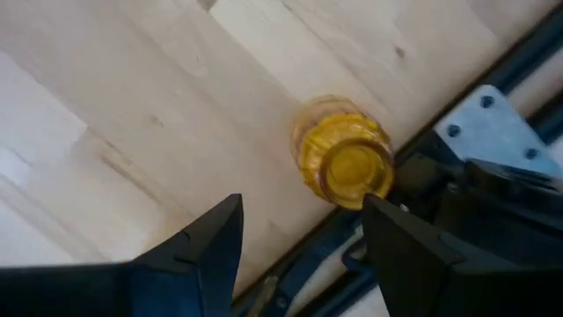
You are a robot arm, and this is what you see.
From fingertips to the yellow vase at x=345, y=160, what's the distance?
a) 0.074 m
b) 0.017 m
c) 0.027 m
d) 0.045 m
d
